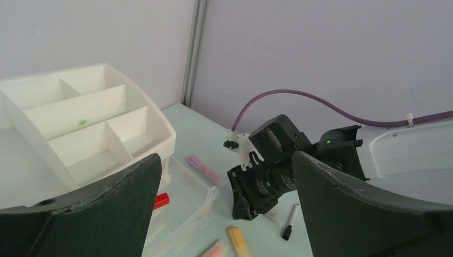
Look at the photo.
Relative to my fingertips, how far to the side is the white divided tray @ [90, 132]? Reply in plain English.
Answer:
Roughly 0.157 m to the left for the white divided tray @ [90, 132].
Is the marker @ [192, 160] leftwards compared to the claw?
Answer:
Yes
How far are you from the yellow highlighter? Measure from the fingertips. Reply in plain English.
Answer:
0.351 m away.
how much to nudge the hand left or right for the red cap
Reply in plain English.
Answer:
Should be 0.088 m to the left.
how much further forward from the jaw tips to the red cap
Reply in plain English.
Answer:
0.046 m or so.
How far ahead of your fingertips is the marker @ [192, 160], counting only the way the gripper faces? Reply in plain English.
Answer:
The marker @ [192, 160]: 0.229 m.
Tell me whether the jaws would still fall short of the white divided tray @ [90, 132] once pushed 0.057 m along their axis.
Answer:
Yes
